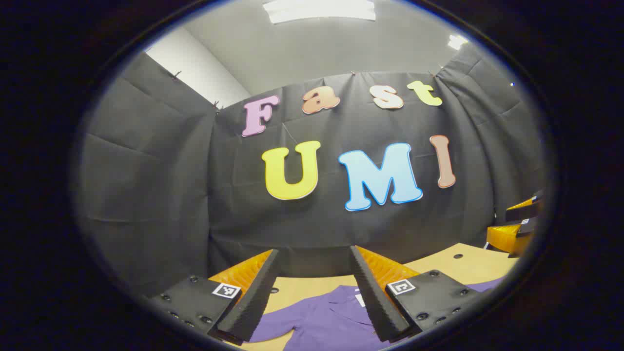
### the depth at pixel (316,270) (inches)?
It's 28.5 inches away.

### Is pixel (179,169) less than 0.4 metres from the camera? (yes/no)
no

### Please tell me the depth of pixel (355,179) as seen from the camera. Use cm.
Depth: 75.8 centimetres.

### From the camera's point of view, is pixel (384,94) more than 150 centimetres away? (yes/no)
no

